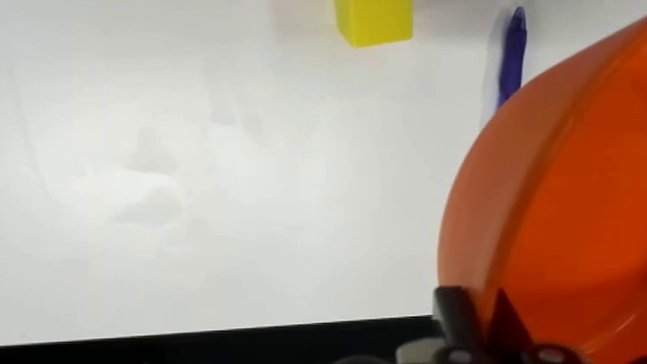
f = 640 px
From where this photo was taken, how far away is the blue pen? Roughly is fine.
The picture puts the blue pen at a depth of 0.34 meters.

